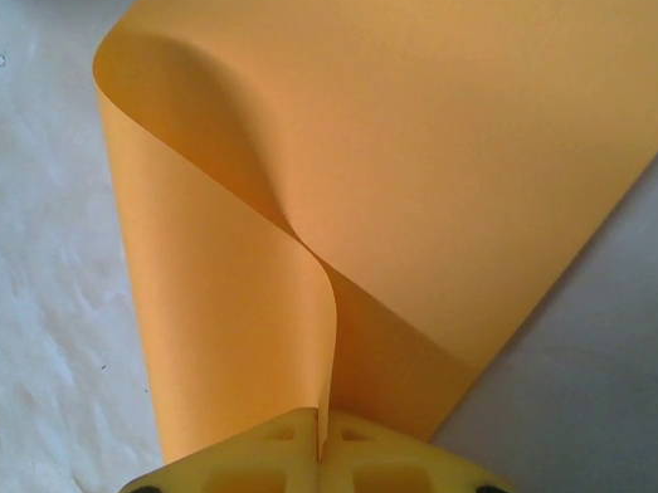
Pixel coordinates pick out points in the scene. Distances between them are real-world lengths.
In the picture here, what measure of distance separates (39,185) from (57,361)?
5.0cm

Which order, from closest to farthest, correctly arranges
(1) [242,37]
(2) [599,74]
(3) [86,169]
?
(2) [599,74] < (1) [242,37] < (3) [86,169]

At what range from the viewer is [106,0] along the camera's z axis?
0.12 m

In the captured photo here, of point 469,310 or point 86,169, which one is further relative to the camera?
point 86,169

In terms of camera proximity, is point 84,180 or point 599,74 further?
point 84,180

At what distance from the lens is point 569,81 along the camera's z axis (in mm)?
70

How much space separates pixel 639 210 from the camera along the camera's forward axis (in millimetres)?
67

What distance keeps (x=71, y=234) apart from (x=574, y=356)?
4.72 inches

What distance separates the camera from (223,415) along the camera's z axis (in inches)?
4.00

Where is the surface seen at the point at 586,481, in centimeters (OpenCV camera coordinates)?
(3.8, 3.4, 7.3)

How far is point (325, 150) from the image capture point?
8.7 cm

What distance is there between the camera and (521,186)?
7.3 cm

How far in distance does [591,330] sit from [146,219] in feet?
0.28

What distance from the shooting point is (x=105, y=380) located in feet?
0.42

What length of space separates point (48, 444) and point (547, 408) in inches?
5.47

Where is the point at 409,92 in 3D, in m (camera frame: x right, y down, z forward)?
(0.013, -0.025, 0.079)

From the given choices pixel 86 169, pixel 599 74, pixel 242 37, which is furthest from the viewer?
pixel 86 169

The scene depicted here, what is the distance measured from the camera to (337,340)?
0.290 feet

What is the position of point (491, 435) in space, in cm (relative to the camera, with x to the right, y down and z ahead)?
(2.6, 3.0, 7.9)

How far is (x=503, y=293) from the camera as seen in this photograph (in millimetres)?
76

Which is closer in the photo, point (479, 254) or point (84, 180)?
point (479, 254)

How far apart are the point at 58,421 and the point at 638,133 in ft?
0.51

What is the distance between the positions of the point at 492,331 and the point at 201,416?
6.3 centimetres
